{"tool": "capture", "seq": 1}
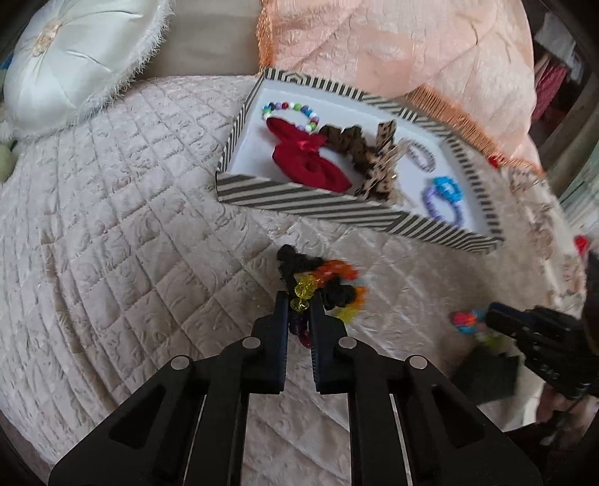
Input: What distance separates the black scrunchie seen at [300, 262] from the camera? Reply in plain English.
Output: Somewhere near 0.161 meters.
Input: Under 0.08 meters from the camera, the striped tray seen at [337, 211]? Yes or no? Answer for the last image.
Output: no
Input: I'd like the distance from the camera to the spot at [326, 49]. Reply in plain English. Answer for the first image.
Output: About 0.289 meters.
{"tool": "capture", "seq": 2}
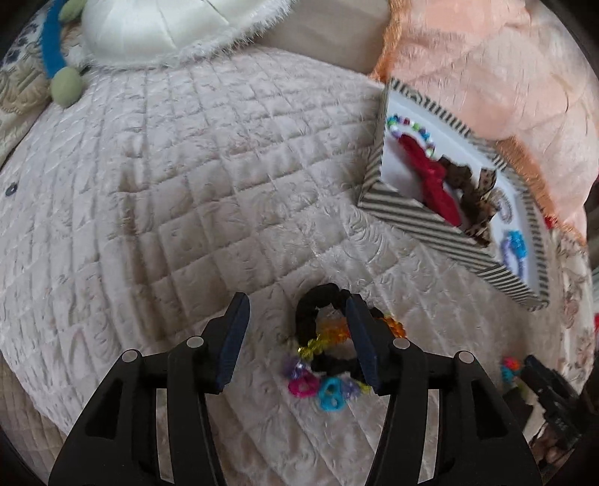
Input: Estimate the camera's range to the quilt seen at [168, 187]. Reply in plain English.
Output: Depth: 0.149 meters.
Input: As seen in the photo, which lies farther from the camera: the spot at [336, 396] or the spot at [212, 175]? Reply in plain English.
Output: The spot at [212, 175], it's more distant.
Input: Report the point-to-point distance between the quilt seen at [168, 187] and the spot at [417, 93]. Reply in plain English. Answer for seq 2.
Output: They're about 0.330 meters apart.
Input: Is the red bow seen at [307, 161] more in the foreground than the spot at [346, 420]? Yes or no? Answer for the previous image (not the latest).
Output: no
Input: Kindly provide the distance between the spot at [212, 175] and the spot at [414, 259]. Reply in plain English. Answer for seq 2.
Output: Straight line: 0.174 meters.
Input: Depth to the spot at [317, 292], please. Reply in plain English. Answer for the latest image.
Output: Its depth is about 0.141 meters.
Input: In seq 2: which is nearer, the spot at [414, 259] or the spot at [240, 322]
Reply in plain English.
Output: Should be the spot at [240, 322].
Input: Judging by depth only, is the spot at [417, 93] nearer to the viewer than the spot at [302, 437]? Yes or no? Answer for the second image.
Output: no
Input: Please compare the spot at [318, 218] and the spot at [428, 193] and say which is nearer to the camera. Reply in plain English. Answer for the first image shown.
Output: The spot at [318, 218] is in front.
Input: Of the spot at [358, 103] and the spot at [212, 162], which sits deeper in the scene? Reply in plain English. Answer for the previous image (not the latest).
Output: The spot at [358, 103] is deeper.
